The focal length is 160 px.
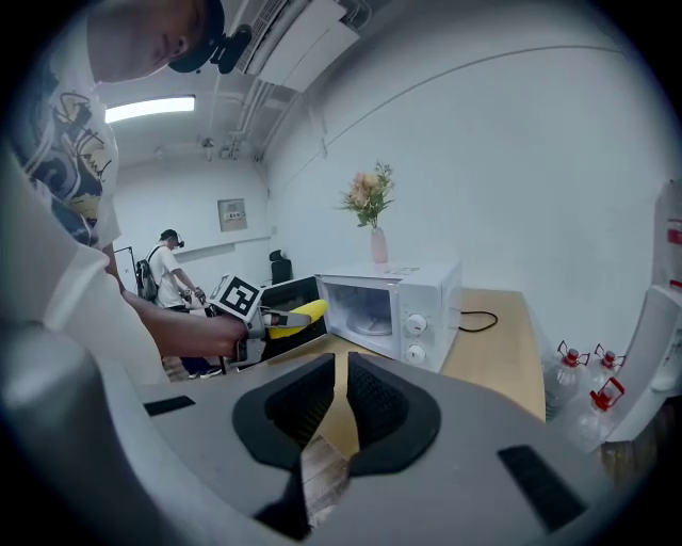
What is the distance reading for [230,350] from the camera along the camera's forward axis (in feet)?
0.780

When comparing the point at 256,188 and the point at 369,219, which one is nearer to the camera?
the point at 369,219

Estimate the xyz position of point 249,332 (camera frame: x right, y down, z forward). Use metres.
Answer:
(-0.155, 0.100, 0.241)

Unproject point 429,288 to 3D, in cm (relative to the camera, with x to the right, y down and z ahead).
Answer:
(15.5, 2.8, 26.5)

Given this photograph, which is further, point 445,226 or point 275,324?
point 445,226

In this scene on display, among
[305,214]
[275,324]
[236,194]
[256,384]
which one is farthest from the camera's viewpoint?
[236,194]

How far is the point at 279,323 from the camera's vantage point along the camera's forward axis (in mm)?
293

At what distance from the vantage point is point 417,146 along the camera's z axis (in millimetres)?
820

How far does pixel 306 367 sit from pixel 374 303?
67.6 centimetres

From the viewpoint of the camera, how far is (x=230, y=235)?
226.7cm

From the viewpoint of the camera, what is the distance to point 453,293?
0.343 meters

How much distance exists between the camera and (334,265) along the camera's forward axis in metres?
1.679

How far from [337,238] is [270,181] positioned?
1.923 m

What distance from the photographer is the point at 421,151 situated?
81.1cm

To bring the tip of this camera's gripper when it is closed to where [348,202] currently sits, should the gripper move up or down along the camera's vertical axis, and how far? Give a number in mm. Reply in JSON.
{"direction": "up", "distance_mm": 284}

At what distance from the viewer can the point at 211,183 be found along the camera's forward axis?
198.3cm

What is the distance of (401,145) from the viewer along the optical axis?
89.1 centimetres

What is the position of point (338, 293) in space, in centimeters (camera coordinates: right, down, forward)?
(-1.6, 8.7, 65.1)

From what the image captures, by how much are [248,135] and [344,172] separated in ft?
6.504

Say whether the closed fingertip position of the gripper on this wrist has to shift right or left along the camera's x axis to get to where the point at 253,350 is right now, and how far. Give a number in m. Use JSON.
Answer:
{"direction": "left", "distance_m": 0.154}

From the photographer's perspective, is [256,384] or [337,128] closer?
[256,384]

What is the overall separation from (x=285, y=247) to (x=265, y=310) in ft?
7.722

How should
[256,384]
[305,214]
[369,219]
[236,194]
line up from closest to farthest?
[256,384] < [369,219] < [305,214] < [236,194]

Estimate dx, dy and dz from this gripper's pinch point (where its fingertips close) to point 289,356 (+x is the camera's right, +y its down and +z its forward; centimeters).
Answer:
(-17.6, 23.8, 40.2)

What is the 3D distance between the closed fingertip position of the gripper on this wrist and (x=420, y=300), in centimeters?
23.4

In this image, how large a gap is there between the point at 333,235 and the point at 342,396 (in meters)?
1.436

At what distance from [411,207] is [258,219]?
253.2 centimetres
